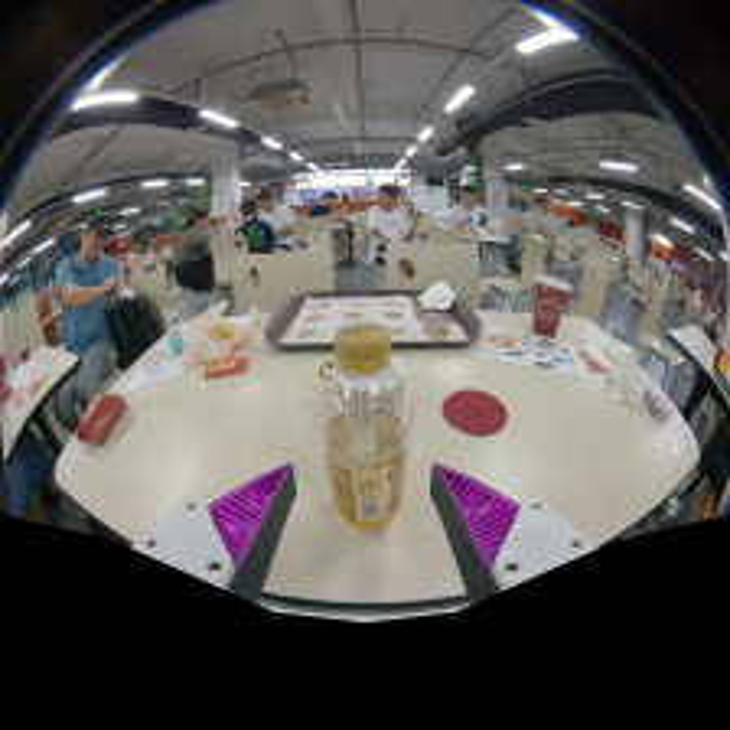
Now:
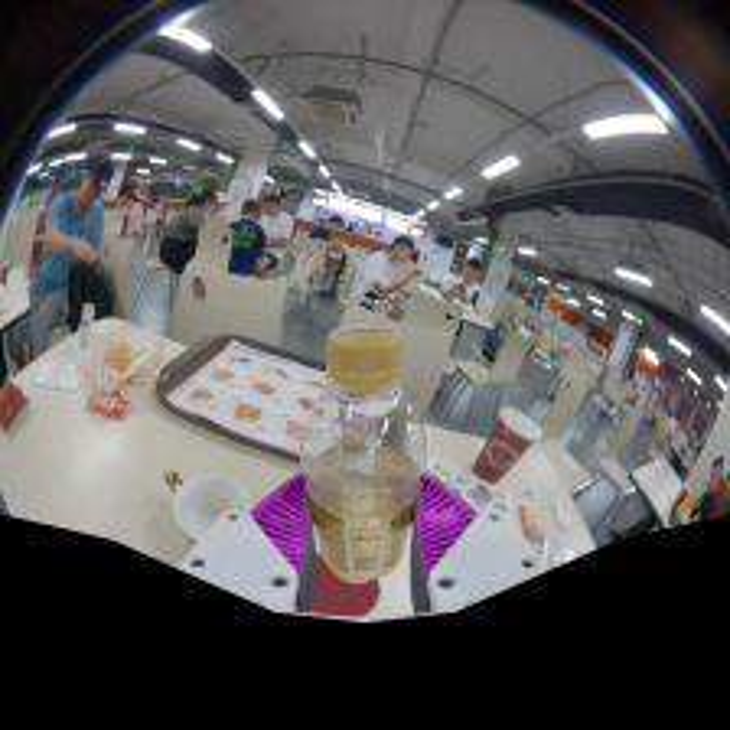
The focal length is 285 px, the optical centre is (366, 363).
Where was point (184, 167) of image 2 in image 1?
[158, 205]
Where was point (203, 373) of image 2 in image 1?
[298, 321]
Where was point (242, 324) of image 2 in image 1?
[303, 289]
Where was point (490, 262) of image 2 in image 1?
[484, 186]
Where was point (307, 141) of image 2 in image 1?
[269, 136]
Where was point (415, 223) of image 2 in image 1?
[400, 173]
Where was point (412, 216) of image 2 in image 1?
[394, 168]
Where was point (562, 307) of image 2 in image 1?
[567, 211]
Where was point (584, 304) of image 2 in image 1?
[586, 203]
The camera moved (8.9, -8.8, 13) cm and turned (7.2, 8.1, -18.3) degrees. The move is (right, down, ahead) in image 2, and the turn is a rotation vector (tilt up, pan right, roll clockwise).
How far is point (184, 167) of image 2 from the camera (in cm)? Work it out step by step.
Same point in image 1: (158, 205)
Lens distortion: too large to triangulate
Depth ≈ 459.4 cm
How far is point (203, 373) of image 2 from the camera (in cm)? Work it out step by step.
Same point in image 1: (298, 321)
Lens distortion: too large to triangulate
Depth ≈ 45.5 cm
